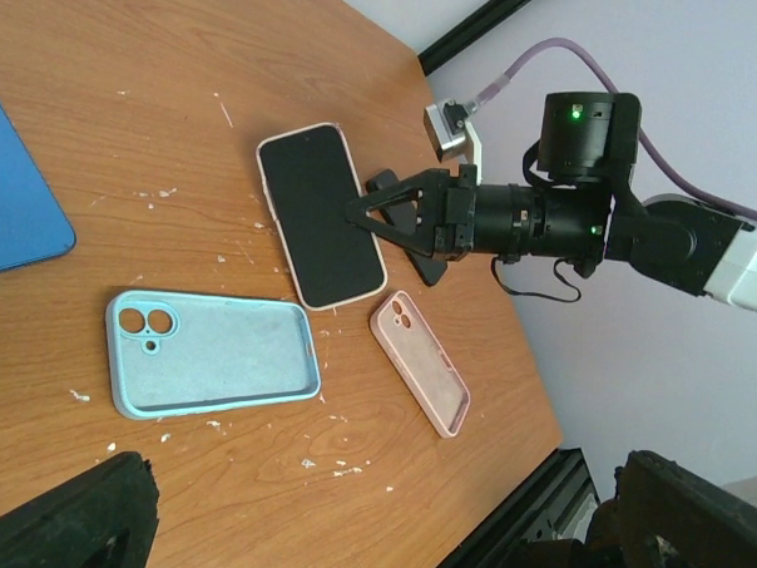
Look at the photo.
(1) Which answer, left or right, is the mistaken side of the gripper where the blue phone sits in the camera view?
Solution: Right.
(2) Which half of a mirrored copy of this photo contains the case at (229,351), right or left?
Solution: Right.
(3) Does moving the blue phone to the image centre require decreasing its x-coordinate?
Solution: No.
